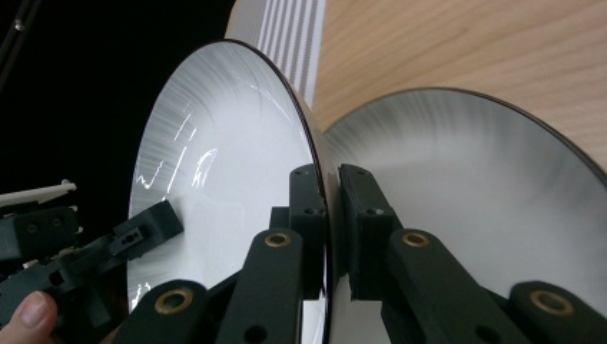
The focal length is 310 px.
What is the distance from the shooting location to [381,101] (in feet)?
0.635

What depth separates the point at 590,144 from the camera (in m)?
0.118

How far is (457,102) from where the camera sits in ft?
0.502

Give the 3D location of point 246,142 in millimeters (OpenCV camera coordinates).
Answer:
(-31, -16, 174)

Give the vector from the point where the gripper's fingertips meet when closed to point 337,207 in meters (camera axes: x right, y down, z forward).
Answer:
(0.001, 0.004, -0.021)

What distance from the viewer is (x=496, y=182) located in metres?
0.136

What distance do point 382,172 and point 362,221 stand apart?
0.387ft

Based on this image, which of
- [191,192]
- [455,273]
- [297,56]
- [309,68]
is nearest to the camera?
[455,273]

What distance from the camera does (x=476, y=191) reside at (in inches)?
5.59

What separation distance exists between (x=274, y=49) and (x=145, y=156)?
239mm

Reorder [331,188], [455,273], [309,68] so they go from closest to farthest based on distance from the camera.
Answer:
[455,273] < [331,188] < [309,68]

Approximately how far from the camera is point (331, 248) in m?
0.080

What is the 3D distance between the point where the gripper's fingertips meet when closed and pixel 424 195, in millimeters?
74

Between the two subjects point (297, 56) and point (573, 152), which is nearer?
point (573, 152)

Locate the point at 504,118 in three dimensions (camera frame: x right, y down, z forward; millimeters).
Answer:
(88, -23, 135)

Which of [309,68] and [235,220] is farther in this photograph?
[309,68]

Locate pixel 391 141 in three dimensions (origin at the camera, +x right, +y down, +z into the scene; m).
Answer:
(0.053, -0.018, 0.186)

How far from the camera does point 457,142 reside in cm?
15.3

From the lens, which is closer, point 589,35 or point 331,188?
point 331,188

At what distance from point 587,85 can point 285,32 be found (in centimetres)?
31.8

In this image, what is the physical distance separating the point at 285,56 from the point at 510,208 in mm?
294

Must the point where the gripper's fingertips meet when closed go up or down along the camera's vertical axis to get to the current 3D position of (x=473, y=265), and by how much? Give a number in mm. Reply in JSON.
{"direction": "down", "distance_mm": 34}

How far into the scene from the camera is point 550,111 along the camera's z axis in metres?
0.132

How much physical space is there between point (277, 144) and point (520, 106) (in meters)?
0.115

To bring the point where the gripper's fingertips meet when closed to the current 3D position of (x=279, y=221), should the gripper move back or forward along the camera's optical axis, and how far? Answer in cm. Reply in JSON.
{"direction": "back", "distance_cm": 2.6}

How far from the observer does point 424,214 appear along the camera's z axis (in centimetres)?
15.9

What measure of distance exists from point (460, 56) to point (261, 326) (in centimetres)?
18.1
